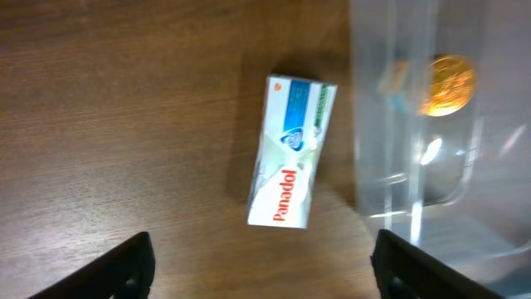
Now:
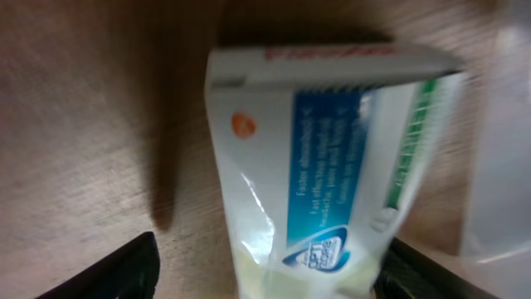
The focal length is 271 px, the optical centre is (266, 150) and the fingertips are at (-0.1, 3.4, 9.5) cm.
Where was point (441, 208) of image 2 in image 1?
[344, 172]
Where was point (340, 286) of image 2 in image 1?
[299, 160]
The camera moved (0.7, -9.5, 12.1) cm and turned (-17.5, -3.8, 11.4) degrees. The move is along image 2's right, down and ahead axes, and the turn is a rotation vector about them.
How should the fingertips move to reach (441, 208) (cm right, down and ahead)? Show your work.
Same point in image 1: (344, 172)
Lens distortion: small
Corrected for the turn = (344, 172) rotated by (17.5, 3.8, -11.4) degrees = (361, 69)
Shift in y = 69 - 208 = -139 px
Pixels from centre = 69 - 150 = -81 px
Depth = (focal length × move down - pixels from centre × move ahead) / shift = (271 × (-9.5) - (-81) × 12.1) / (-139) = (-2574.5 - (-980.1)) / (-139) = -1594.4 / (-139) = 11.5 cm
Right of the camera ≈ 7.6 cm
Down from the camera ≈ 2.5 cm
From the fingertips = (right, down, depth) - fingertips = (7.6, 2.5, 11.5) - (-0.1, 3.4, 9.5) = (7.7, -0.9, 2.0) cm
Would the fingertips close on that exact spot? no
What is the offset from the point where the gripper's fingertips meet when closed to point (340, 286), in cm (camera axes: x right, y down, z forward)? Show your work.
Same point in image 1: (299, 160)
Lens distortion: small
Corrected for the turn = (299, 160) rotated by (17.5, 3.8, -11.4) degrees = (312, 67)
Shift in y = 67 - 286 = -219 px
Pixels from centre = 67 - 150 = -83 px
Depth = (focal length × move down - pixels from centre × move ahead) / shift = (271 × (-9.5) - (-83) × 12.1) / (-219) = (-2574.5 - (-1004.3)) / (-219) = -1570.2 / (-219) = 7.2 cm
Right of the camera = (x - centre x) × depth / focal length = (340 - 266) × 7.2 / 271 = 2.0 cm
Down from the camera = (y - centre y) × depth / focal length = (286 - 150) × 7.2 / 271 = 3.6 cm
From the fingertips = (right, down, depth) - fingertips = (2.0, 3.6, 7.2) - (-0.1, 3.4, 9.5) = (2.1, 0.2, -2.3) cm
Would the fingertips close on that exact spot? maybe
